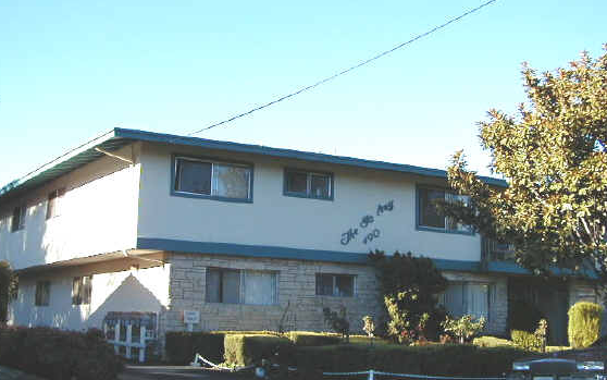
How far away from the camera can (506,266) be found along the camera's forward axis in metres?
26.5

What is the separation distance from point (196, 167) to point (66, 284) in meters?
9.06

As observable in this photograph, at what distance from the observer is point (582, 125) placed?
668 inches

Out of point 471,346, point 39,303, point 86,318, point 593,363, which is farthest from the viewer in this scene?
point 39,303

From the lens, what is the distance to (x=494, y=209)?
18.5 meters

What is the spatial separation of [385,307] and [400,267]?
1540 mm

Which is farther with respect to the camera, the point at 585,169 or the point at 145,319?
the point at 145,319

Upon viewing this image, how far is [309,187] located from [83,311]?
849 centimetres

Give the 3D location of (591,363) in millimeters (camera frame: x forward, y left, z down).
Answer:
(12626, -4291, 2580)

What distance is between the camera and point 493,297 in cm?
2663

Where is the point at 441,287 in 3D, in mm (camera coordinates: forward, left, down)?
(23000, -3739, 2660)

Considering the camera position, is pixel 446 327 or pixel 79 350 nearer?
pixel 79 350

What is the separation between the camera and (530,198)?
17.9m

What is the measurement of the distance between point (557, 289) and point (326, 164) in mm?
10902

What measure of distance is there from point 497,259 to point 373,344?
11.5 m

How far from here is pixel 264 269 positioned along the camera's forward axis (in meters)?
22.4

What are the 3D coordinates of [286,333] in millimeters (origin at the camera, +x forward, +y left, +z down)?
(20017, 399, 3398)

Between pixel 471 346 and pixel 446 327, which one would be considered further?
pixel 446 327

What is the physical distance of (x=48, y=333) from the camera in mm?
14713

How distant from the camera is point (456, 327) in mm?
21559

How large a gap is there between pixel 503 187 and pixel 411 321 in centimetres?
597

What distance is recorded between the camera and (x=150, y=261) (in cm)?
2219

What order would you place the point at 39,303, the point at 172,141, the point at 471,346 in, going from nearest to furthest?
the point at 471,346 < the point at 172,141 < the point at 39,303
